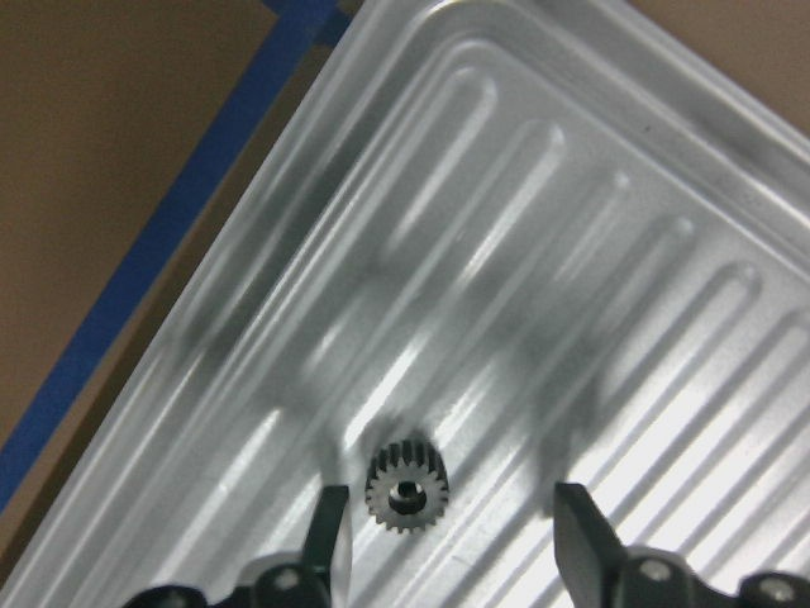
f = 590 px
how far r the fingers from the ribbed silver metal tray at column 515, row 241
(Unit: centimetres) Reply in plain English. About 7.6 cm straight-line.
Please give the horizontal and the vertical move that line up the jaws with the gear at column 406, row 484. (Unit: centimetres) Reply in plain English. 1.2 cm to the left and 1.2 cm up in the gripper frame.
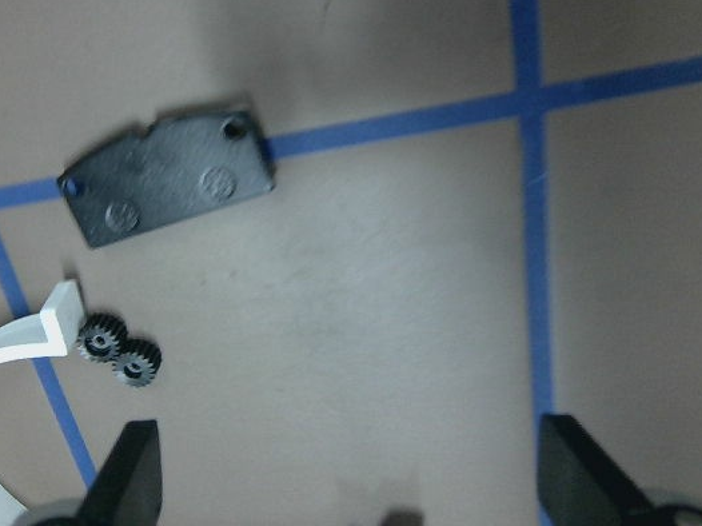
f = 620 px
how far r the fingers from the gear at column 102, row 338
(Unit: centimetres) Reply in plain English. About 17.3 cm straight-line.
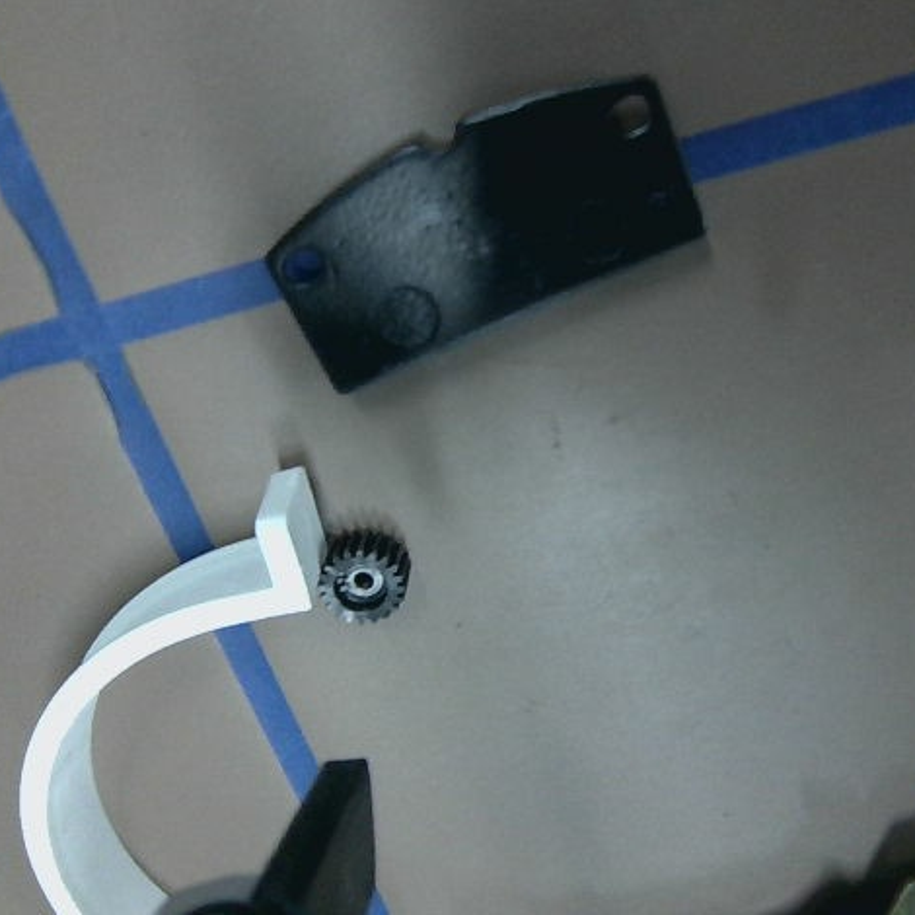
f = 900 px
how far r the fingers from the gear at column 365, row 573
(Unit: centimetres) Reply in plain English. About 9.5 cm straight-line.
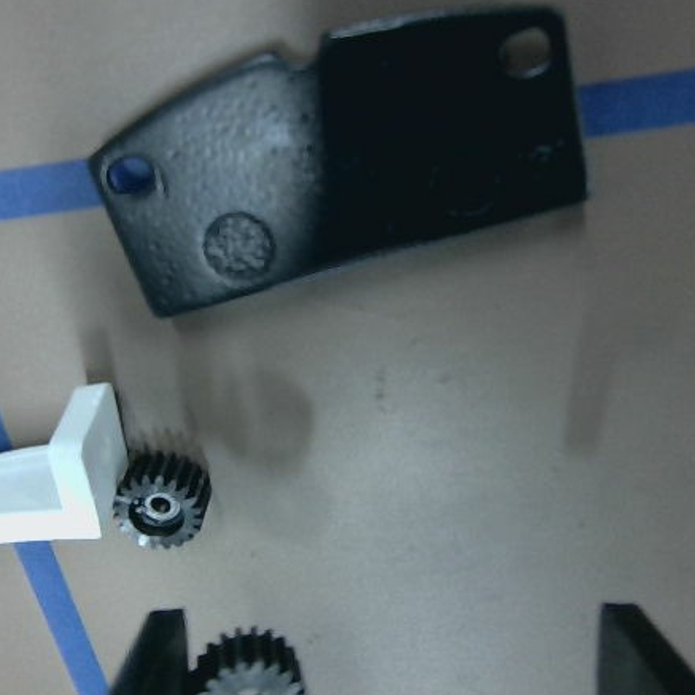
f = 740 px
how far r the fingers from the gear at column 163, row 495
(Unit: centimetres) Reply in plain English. About 6.0 cm straight-line.
